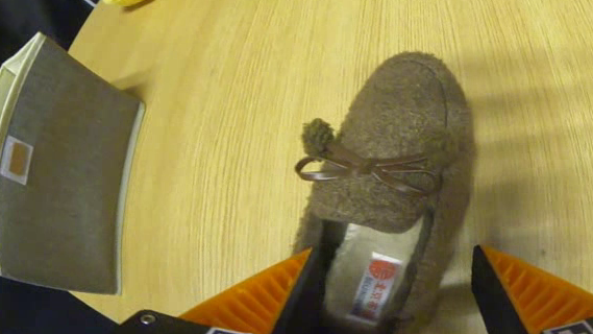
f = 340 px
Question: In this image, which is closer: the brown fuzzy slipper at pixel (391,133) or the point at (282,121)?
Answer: The brown fuzzy slipper at pixel (391,133).

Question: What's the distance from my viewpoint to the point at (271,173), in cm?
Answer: About 29.2 cm.

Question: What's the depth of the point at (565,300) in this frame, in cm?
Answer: About 8.2 cm.

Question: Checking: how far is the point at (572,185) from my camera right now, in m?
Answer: About 0.182 m.

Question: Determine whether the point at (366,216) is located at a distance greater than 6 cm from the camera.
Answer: Yes.

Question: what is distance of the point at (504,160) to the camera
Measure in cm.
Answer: About 21.0 cm.

